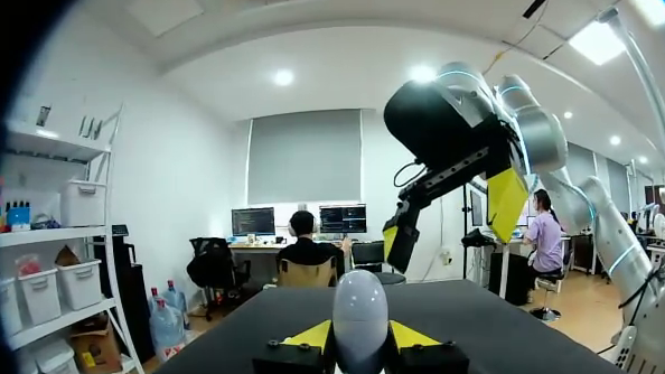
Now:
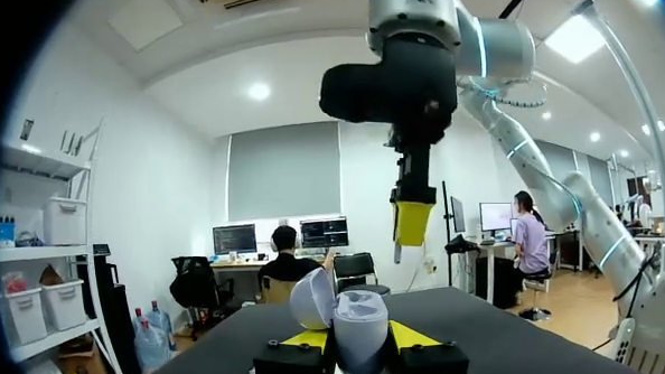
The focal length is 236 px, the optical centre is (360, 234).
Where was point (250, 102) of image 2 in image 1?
[272, 88]
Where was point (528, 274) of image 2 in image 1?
[542, 273]
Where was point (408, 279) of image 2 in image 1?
[423, 269]
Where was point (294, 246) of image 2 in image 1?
[313, 231]
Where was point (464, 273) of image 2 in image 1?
[478, 267]
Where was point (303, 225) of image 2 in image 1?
[322, 210]
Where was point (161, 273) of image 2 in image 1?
[179, 253]
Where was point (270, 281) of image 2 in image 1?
[288, 264]
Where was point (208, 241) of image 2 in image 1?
[227, 222]
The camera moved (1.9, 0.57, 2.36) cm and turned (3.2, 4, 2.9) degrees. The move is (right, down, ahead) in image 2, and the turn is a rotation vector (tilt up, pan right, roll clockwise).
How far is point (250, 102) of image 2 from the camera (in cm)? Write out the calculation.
In image 1: (272, 88)
Lens distortion: too large to triangulate
Depth ~ 209.9 cm
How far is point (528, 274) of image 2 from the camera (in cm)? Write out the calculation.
In image 1: (542, 273)
Lens distortion: too large to triangulate
Depth ~ 175.9 cm
